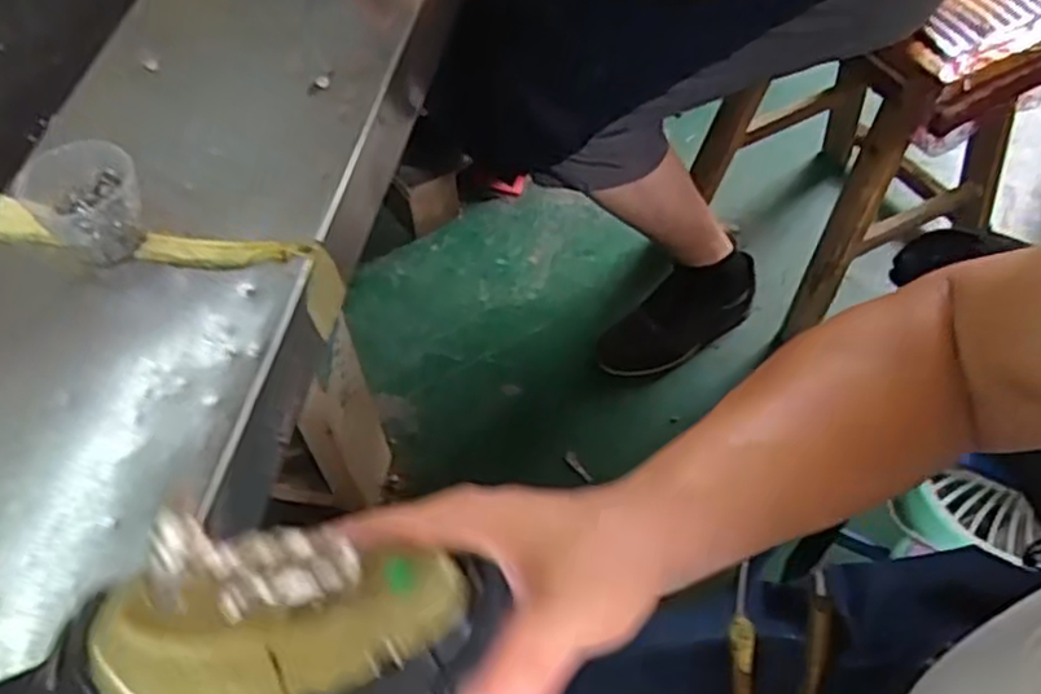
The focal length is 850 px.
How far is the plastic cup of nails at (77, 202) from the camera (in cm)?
51.0
